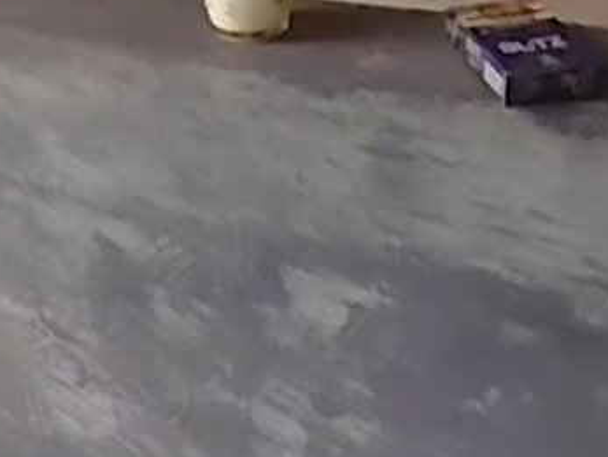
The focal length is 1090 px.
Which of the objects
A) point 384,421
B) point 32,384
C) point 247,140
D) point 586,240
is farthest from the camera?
point 32,384

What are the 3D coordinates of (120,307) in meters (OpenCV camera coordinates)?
(-0.129, 0.055, 0.763)

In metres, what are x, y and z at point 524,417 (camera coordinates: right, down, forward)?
(0.133, 0.114, 0.667)

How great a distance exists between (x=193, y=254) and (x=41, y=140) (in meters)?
0.12

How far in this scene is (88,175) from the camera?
702 mm

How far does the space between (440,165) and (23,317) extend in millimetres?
364

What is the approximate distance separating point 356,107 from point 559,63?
0.367ft

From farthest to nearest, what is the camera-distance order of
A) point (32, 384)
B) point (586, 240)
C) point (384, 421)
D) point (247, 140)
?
1. point (32, 384)
2. point (384, 421)
3. point (247, 140)
4. point (586, 240)

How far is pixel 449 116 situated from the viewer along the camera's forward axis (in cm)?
58.5

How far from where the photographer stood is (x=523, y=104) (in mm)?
550

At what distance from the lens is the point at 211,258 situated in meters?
0.70

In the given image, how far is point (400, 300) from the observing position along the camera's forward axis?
657 millimetres

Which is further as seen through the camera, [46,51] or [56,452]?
[56,452]

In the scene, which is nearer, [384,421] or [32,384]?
[384,421]

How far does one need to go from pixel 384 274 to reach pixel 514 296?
0.08m

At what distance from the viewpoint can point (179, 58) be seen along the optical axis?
0.64 meters

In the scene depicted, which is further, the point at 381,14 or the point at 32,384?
the point at 32,384

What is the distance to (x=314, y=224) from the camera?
65.5 centimetres

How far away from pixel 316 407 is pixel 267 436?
54 mm

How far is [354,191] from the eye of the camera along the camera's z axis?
2.066 feet

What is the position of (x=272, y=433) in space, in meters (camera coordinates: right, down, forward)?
(-0.022, 0.143, 0.763)

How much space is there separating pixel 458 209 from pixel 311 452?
236 millimetres

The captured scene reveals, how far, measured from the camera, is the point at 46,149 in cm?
70.9
